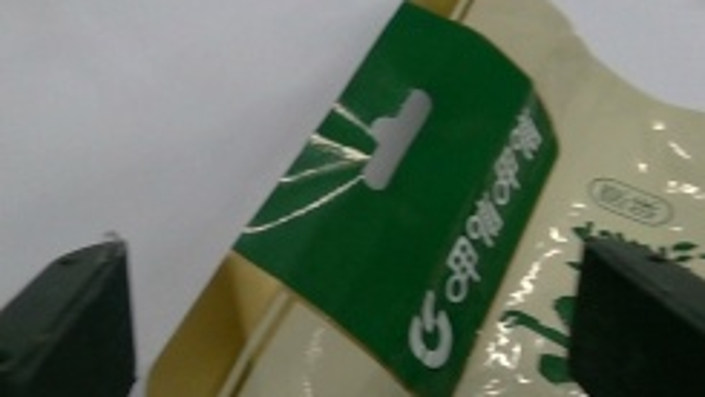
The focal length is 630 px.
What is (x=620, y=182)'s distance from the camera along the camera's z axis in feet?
0.497

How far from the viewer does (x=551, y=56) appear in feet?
0.509

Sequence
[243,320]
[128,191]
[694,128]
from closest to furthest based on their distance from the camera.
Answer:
1. [243,320]
2. [128,191]
3. [694,128]

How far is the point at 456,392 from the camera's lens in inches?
4.58

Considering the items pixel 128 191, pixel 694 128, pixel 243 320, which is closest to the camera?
pixel 243 320

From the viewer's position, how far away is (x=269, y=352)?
99 millimetres

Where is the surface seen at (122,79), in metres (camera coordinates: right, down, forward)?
(-0.061, -0.031, 0.161)

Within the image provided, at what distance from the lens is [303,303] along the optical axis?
0.337ft

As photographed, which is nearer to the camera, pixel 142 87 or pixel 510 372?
pixel 510 372

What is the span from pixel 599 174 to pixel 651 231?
1.8 cm

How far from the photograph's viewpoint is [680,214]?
0.482 feet

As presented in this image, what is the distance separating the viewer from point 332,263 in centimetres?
10.7

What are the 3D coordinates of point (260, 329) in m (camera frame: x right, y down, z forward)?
(-0.015, 0.021, 0.099)

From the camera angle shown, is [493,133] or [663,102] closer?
[493,133]

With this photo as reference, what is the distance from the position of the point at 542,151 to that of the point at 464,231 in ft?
0.116

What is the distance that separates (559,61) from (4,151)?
13.6 centimetres

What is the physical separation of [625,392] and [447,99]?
0.221 feet

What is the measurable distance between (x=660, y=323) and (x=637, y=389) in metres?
0.010

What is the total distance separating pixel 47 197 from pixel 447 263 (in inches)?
3.60

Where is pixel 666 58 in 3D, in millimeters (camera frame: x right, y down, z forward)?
(82, -36, 176)

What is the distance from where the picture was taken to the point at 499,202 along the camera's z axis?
0.134 meters

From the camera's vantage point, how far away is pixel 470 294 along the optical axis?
124 millimetres
